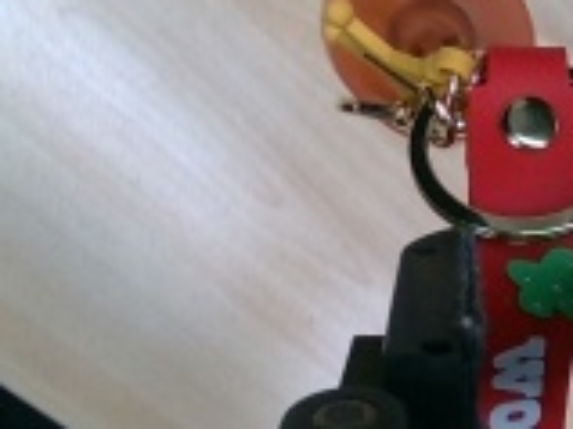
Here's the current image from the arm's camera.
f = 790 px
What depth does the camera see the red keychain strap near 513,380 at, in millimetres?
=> 109 millimetres
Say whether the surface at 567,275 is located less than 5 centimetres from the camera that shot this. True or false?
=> false
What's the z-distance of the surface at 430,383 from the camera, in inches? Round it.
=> 3 inches
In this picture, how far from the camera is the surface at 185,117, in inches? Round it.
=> 13 inches
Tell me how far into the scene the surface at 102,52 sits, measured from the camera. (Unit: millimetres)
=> 319 millimetres
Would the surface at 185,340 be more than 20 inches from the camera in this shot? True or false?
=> false
